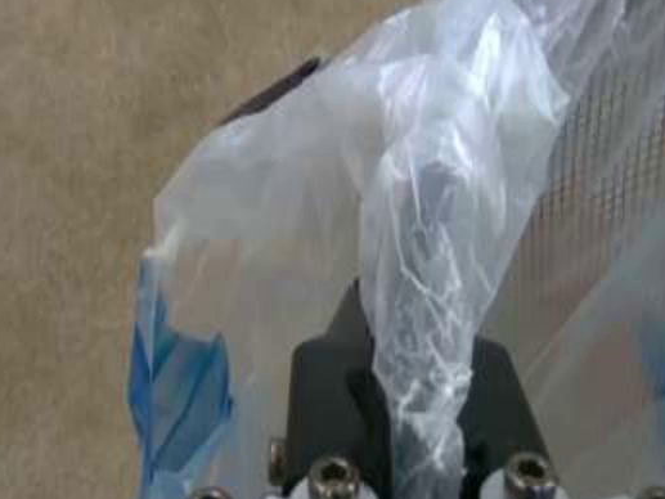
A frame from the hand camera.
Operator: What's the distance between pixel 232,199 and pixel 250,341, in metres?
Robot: 0.029 meters
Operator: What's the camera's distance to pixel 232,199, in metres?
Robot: 0.161 meters
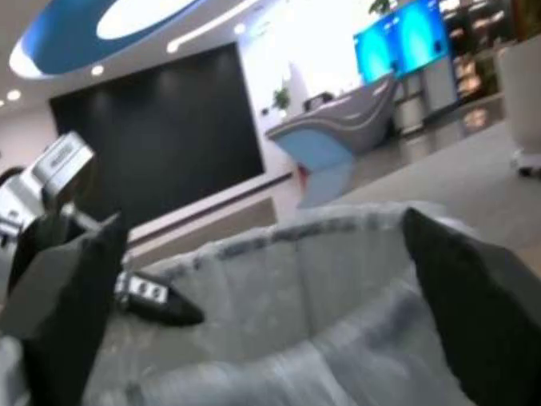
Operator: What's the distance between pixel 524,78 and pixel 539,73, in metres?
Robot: 0.057 meters
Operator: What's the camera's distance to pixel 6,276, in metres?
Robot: 0.208 meters
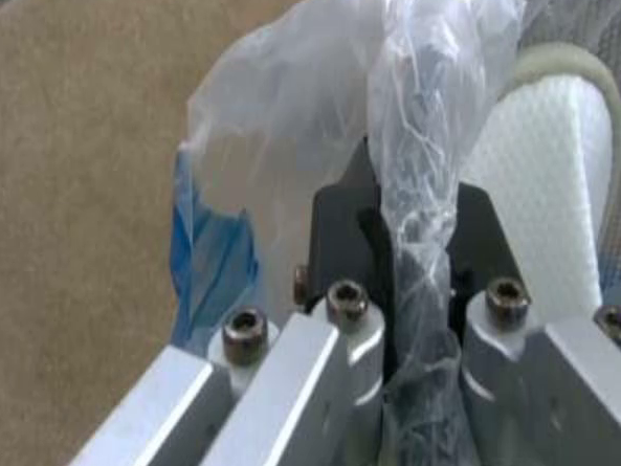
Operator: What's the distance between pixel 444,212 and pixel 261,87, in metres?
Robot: 0.080 meters
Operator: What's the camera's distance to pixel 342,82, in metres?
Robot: 0.137 meters
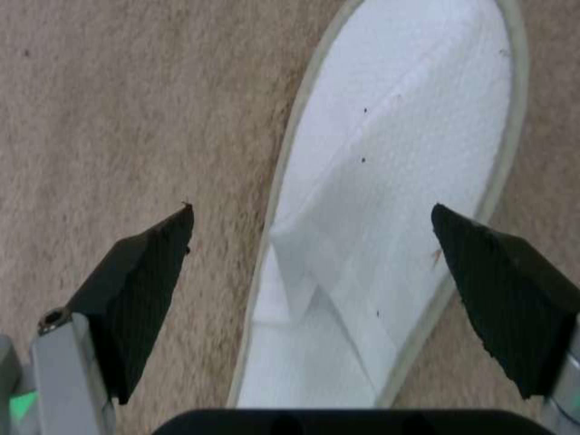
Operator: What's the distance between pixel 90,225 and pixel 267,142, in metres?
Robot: 0.161 meters
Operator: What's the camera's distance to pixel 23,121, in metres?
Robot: 0.270 meters
